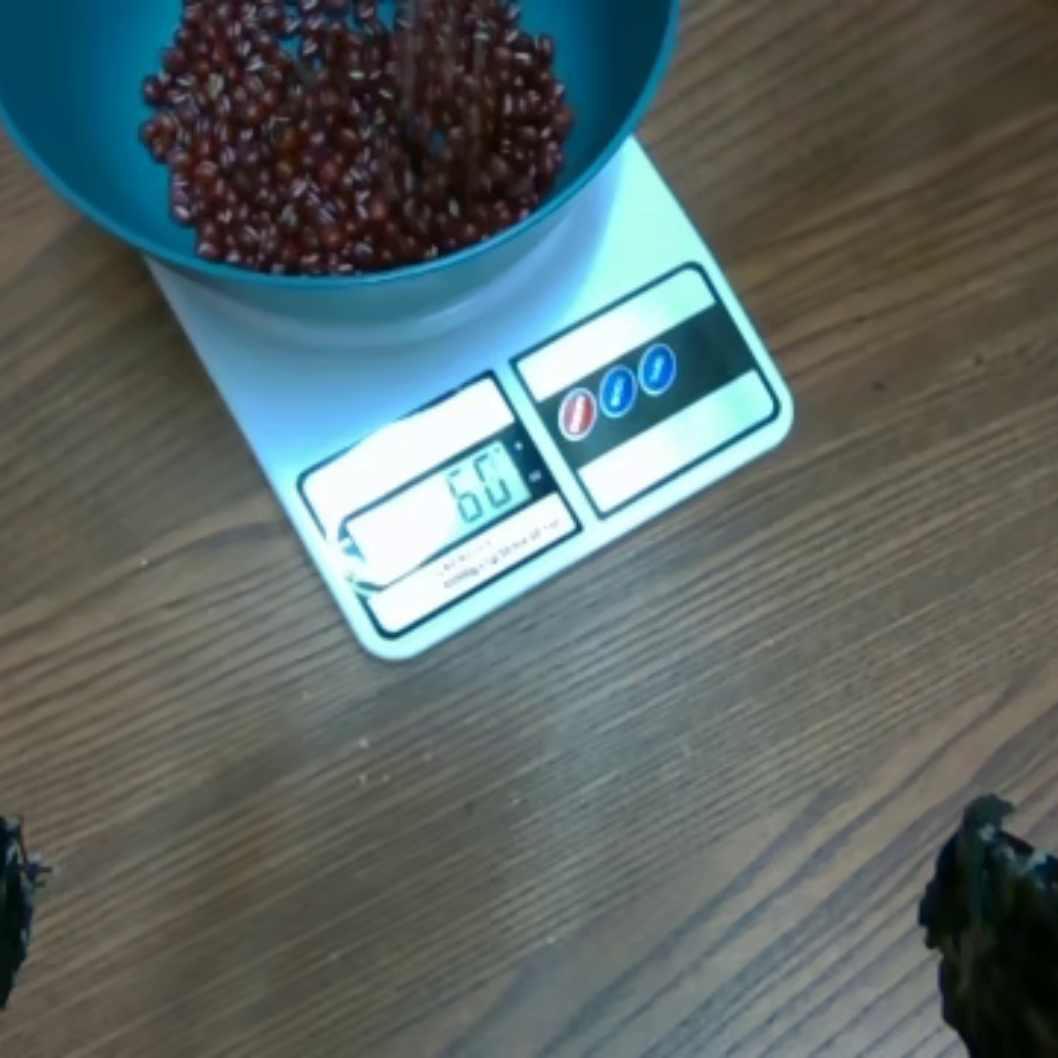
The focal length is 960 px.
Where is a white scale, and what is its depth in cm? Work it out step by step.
Pixel: (474, 436)
Opposite edges: (266, 470), (695, 231)
Size in the image = sqrt((695 - 266)^2 + (470 - 231)^2) = 491 px
Actual size: about 15.1 cm
Distance = focal length * actual size / size in the image = 960 * 15.1 / 491 = 29.5 cm
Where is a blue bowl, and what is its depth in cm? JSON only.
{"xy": [63, 54], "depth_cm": 24.7}
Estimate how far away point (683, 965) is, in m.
0.282
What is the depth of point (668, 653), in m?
0.297
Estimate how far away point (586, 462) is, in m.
0.290
